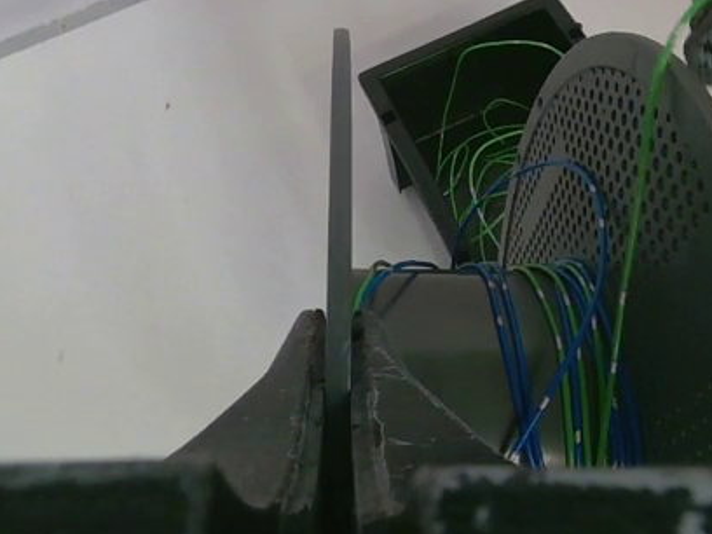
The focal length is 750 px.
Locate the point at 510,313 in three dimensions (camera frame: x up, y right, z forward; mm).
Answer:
(-10, 35, 173)

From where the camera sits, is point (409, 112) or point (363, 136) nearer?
point (409, 112)

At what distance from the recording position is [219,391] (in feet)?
1.448

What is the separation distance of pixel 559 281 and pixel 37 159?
45.0cm

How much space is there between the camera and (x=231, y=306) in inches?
18.13

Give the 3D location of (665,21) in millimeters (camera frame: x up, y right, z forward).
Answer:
(162, 205, 490)

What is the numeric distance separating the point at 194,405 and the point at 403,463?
0.381 meters

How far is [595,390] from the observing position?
0.526 ft

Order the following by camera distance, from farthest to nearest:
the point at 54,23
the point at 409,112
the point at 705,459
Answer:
the point at 54,23
the point at 409,112
the point at 705,459

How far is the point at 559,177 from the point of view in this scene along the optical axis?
19.7 centimetres

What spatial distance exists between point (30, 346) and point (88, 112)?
0.570 ft

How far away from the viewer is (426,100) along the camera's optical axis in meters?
0.442

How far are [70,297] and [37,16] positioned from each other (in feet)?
0.815

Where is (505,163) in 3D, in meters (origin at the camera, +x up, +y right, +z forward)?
(0.064, 0.091, 0.457)

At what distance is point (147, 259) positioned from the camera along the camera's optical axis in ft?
1.580

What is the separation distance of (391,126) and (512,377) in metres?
0.255

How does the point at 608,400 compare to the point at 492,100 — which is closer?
the point at 608,400

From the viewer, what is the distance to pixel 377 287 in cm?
18.2

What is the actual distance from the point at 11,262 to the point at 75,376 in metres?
0.098

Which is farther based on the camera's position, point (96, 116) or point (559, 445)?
point (96, 116)

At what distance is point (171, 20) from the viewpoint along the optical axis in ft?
1.822

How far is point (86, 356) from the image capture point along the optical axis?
46.2 cm

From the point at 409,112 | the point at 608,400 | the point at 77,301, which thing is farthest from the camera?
the point at 77,301
